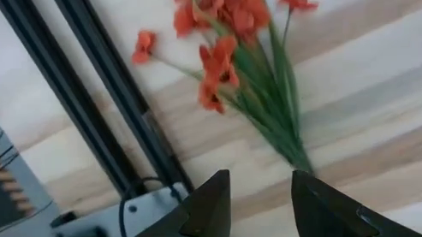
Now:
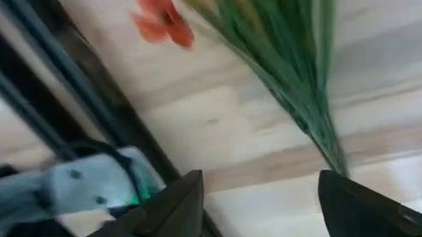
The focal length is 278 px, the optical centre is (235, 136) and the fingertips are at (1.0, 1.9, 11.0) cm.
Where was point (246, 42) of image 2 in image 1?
[253, 114]
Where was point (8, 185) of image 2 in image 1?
[74, 226]
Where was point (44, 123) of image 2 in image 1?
[119, 171]
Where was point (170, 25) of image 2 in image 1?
[216, 102]
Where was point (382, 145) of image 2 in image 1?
[337, 174]
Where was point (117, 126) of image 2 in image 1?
[171, 170]
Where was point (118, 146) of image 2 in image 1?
[169, 184]
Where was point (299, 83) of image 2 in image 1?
[284, 134]
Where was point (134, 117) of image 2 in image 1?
[178, 164]
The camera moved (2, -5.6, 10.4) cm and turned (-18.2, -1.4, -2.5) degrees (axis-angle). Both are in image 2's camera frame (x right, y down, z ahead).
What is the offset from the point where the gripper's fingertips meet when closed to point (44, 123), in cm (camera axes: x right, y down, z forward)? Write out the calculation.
Same point in image 1: (119, 171)
Lens distortion: small
With the camera's turn undone = (119, 171) rotated by (18.2, 1.4, 2.5) degrees = (126, 77)
Disparity in x = 126 - 44 = 82 px
Pixels from centre = 126 - 235 = -109 px
Depth = (focal length × move right - pixels from centre × move ahead) / disparity = (278 × 2 - (-109) × 10.4) / 82 = (556 - (-1133.6)) / 82 = 1689.6 / 82 = 20.6 cm
Right of the camera ≈ -14.3 cm
Down from the camera ≈ -0.9 cm
Offset = (right, down, depth) - fingertips = (-14.3, -0.9, 20.6) - (1.0, 1.9, 11.0) = (-15.3, -2.8, 9.6) cm
If I closed now, would that point be between the fingertips? no
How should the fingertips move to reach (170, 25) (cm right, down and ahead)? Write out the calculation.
Same point in image 1: (216, 102)
Lens distortion: small
With the camera's turn undone = (216, 102) rotated by (18.2, 1.4, 2.5) degrees = (225, 5)
Disparity in x = 225 - 170 = 55 px
Pixels from centre = 225 - 235 = -10 px
Depth = (focal length × move right - pixels from centre × move ahead) / disparity = (278 × 2 - (-10) × 10.4) / 55 = (556 - (-104)) / 55 = 660 / 55 = 12.0 cm
Right of the camera = (x - centre x) × depth / focal length = (170 - 235) × 12.0 / 278 = -2.8 cm
Down from the camera = (y - centre y) × depth / focal length = (25 - 136) × 12.0 / 278 = -4.8 cm
Offset = (right, down, depth) - fingertips = (-2.8, -4.8, 12.0) - (1.0, 1.9, 11.0) = (-3.8, -6.7, 1.0) cm
If I closed now, would that point be between the fingertips? no
